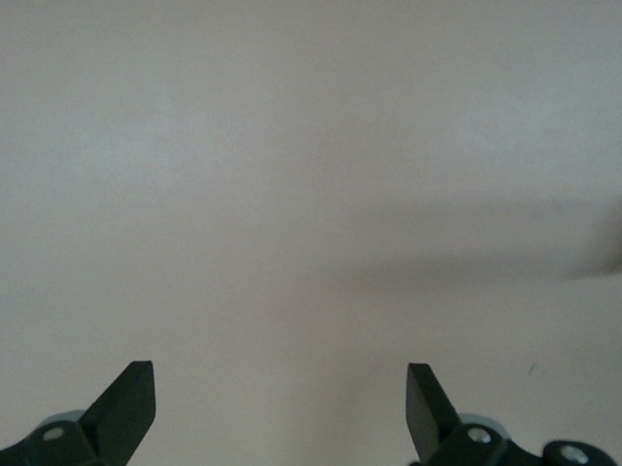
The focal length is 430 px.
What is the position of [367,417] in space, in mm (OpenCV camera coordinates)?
(89, 291, 676)

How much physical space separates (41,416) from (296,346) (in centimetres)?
41.0

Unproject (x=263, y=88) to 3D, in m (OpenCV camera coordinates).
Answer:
(-0.067, -0.203, 0.598)

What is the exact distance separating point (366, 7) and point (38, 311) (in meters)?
0.650

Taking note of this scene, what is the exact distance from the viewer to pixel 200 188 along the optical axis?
615 millimetres

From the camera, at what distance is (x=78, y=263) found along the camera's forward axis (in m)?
0.624

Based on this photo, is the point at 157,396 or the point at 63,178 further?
the point at 157,396

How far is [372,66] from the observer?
0.600 meters

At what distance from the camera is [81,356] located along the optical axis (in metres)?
0.644

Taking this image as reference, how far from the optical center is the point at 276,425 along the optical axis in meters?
0.673

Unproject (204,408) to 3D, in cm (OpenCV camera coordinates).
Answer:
(-16.5, 27.1, 66.4)

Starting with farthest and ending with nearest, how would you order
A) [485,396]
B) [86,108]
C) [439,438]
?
[485,396]
[86,108]
[439,438]

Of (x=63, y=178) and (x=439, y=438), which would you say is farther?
(x=63, y=178)

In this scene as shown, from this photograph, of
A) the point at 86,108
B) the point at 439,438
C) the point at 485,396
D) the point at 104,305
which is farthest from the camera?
the point at 485,396

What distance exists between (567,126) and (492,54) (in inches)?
6.06

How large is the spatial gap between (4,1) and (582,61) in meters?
0.809

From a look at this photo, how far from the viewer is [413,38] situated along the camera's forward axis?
1.956 feet

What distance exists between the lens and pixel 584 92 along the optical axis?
61.6 cm

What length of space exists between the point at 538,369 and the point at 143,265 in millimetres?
630

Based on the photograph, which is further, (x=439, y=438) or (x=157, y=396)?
(x=157, y=396)

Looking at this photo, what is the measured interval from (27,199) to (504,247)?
0.704 metres

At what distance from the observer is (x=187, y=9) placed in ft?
1.898

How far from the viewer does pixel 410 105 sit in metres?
0.609
